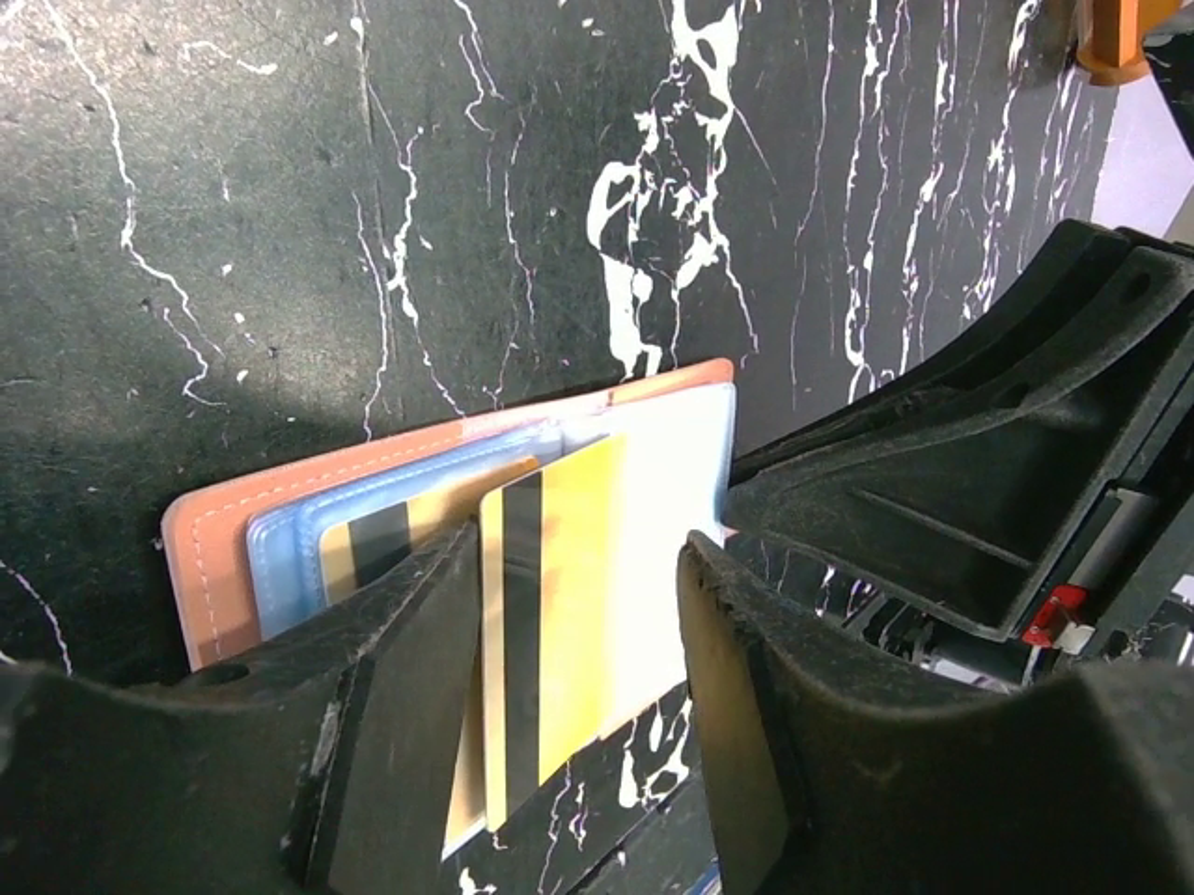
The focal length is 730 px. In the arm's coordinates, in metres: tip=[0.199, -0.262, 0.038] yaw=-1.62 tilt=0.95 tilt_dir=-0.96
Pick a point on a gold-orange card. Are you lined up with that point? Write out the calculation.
Gold-orange card: pixel (560, 653)
Spot straight below the gripper: (528, 525)
Gap right in the image ≈ 0.010 m
Gap up in the image ≈ -0.038 m
Image right, in the arm's axes = (cos(yaw), sin(yaw)) = (cos(-1.62), sin(-1.62)) = (-0.049, -0.999)
Image up, in the arm's axes = (-sin(yaw), cos(yaw)) = (0.999, -0.049)
Move = gap right × image right + gap up × image up = 0.010 × (-0.049, -0.999) + (-0.038) × (0.999, -0.049) = (-0.038, -0.008) m
Goal = tip + move = (0.199, -0.262) + (-0.038, -0.008) = (0.161, -0.270) m
Distance to move = √((-0.038)² + (-0.008)²) = 0.039 m
Lined up (within 0.02 m)? 0.039 ≥ 0.02, so no
